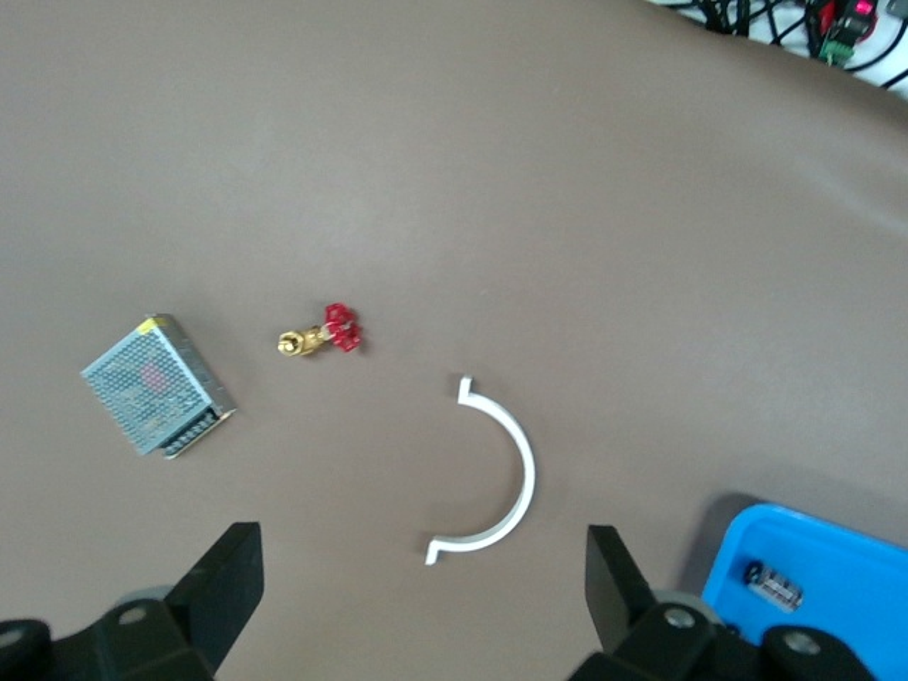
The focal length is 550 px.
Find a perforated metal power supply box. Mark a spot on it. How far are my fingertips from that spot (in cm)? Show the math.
Where the fingertips would meet: pixel (424, 554), depth: about 16.4 cm
Perforated metal power supply box: pixel (152, 382), depth: about 57.3 cm
Forward = object depth - fingertip depth = 57.3 - 16.4 = 40.9 cm
Right of the fingertips: about -31.1 cm
Down from the fingertips: about -2.5 cm
Distance = sqrt(forward^2 + right^2 + down^2) = sqrt(40.9^2 + (-31.1)^2 + (-2.5)^2) = 51.4 cm
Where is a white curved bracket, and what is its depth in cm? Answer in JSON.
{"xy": [456, 545], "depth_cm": 56.6}
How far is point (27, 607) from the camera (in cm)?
63.5
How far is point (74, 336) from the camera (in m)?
0.612
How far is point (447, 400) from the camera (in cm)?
58.1
